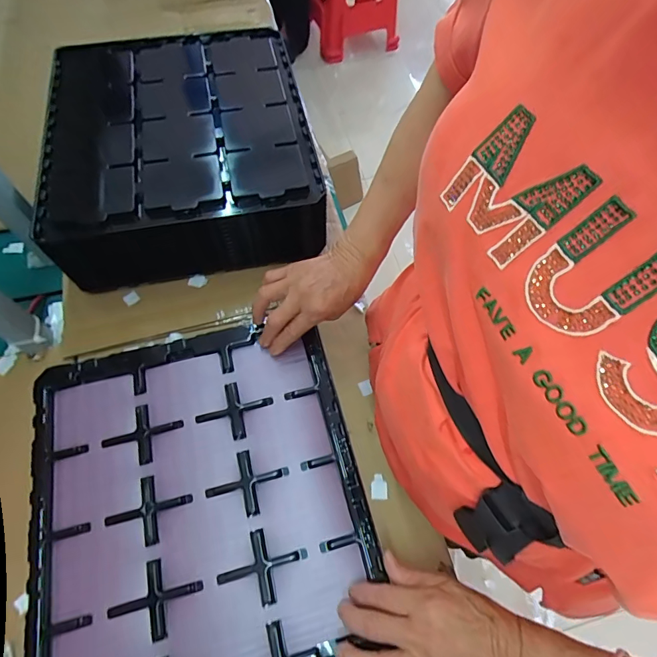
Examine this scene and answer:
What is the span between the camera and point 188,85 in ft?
2.018

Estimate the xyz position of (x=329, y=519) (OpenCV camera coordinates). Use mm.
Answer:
(1, 200, 434)

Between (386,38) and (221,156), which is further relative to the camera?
(386,38)

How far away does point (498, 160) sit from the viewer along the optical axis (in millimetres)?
173

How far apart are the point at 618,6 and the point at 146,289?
559 millimetres

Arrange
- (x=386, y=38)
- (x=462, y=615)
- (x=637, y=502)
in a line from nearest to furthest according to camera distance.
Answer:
(x=637, y=502) → (x=462, y=615) → (x=386, y=38)

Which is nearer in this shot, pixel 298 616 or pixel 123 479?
pixel 298 616

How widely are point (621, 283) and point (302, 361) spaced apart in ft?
1.272

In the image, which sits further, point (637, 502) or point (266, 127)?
point (266, 127)

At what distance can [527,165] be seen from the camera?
0.549ft

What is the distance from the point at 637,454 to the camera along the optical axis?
5.79 inches

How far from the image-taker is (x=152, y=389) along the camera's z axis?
0.494 meters

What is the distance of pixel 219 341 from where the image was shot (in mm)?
515

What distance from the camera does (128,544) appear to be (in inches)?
16.75

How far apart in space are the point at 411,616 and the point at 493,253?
0.326m

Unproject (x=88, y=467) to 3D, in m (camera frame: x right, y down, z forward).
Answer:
(-0.264, 0.153, 0.456)

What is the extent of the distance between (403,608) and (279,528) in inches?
5.57

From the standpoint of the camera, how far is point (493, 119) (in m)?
0.175

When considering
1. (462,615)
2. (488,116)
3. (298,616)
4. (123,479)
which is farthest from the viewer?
(123,479)

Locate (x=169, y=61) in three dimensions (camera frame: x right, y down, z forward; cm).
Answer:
(-23.5, -39.5, 61.2)

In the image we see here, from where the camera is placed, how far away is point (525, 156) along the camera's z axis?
0.549 ft

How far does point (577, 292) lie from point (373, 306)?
1.136ft

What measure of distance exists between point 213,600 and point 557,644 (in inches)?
11.87
